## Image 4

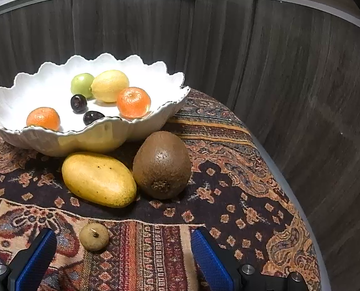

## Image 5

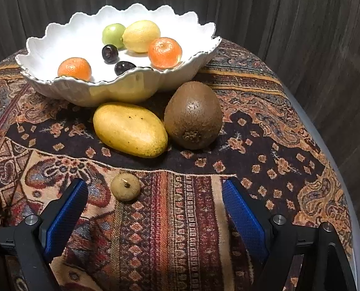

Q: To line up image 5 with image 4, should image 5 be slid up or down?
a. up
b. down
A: b. down
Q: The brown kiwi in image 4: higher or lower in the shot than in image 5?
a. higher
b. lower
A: b. lower
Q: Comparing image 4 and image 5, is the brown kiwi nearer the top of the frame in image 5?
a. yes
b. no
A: a. yes
